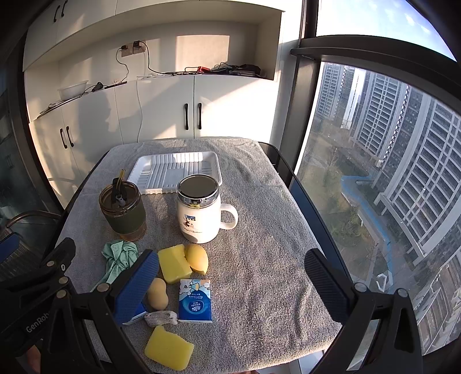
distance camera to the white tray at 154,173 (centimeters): 53.4
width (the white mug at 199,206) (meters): 0.092
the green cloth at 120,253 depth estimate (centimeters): 27.7
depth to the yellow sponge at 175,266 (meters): 0.288
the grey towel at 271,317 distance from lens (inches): 10.0
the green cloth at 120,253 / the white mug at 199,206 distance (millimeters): 180
